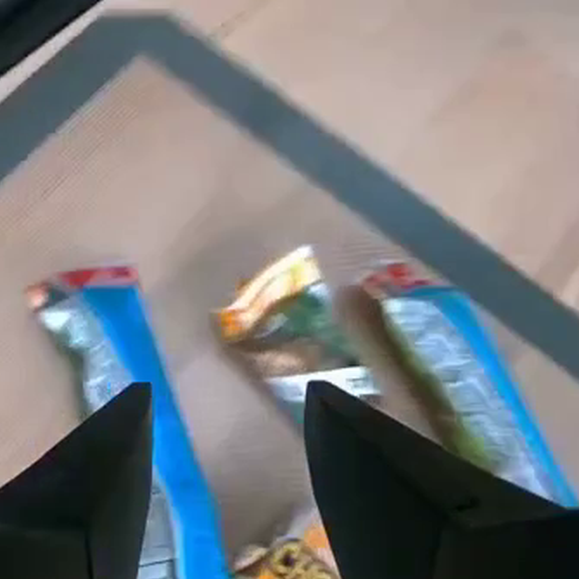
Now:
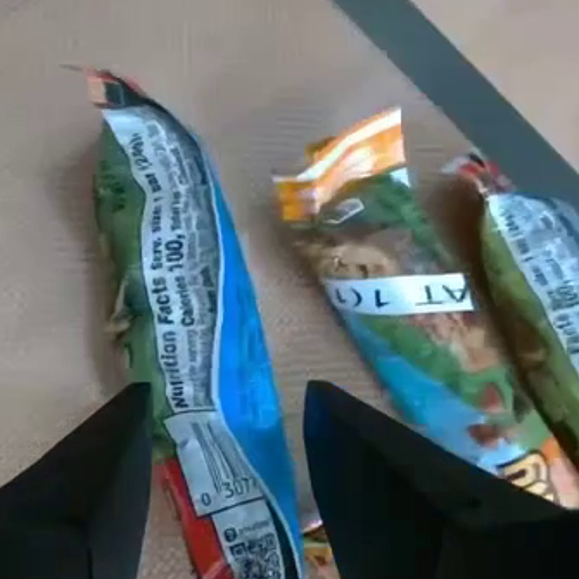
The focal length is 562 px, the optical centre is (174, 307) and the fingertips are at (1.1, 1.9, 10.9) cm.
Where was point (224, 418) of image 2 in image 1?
[167, 494]
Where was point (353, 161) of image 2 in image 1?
[272, 289]
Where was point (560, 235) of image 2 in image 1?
[443, 325]
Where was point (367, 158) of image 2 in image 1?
[284, 284]
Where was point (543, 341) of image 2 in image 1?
[446, 407]
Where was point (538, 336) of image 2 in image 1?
[442, 403]
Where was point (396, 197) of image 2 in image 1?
[309, 310]
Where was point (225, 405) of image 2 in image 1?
[168, 484]
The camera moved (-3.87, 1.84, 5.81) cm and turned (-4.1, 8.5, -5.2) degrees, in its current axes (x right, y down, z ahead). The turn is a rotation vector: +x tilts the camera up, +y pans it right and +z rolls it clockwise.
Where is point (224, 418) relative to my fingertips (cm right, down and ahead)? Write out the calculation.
Match in image 1: (167, 494)
Lens distortion: small
Without the rotation = (167, 494) rotated by (4.1, -8.5, 5.2) degrees = (69, 448)
Parallax in x = 69 - 224 = -155 px
Pixels from centre = 69 - 174 = -105 px
Depth = (focal length * move right - pixels from centre * move ahead) / parallax = (562 * (-3.87) - (-105) * 5.81) / (-155) = (-2174.94 - (-610.05)) / (-155) = -1564.89 / (-155) = 10.1 cm
Right of the camera = (x - centre x) * depth / focal length = (224 - 174) * 10.1 / 562 = 0.9 cm
Down from the camera = (y - centre y) * depth / focal length = (418 - 307) * 10.1 / 562 = 2.0 cm
From the fingertips = (right, down, depth) - fingertips = (0.9, 2.0, 10.1) - (1.1, 1.9, 10.9) = (-0.2, 0.1, -0.8) cm
If I closed now, would that point be between the fingertips? yes
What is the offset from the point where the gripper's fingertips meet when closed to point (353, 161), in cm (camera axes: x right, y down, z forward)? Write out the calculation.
Match in image 1: (272, 289)
Lens distortion: small
Without the rotation = (272, 289) rotated by (4.1, -8.5, 5.2) degrees = (191, 254)
Parallax in x = 191 - 353 = -162 px
Pixels from centre = 191 - 174 = 17 px
Depth = (focal length * move right - pixels from centre * move ahead) / parallax = (562 * (-3.87) - 17 * 5.81) / (-162) = (-2174.94 - 98.77) / (-162) = -2273.71 / (-162) = 14.0 cm
Right of the camera = (x - centre x) * depth / focal length = (353 - 174) * 14.0 / 562 = 4.5 cm
Down from the camera = (y - centre y) * depth / focal length = (161 - 307) * 14.0 / 562 = -3.6 cm
From the fingertips = (right, down, depth) - fingertips = (4.5, -3.6, 14.0) - (1.1, 1.9, 10.9) = (3.4, -5.5, 3.1) cm
If I closed now, would that point be between the fingertips? no
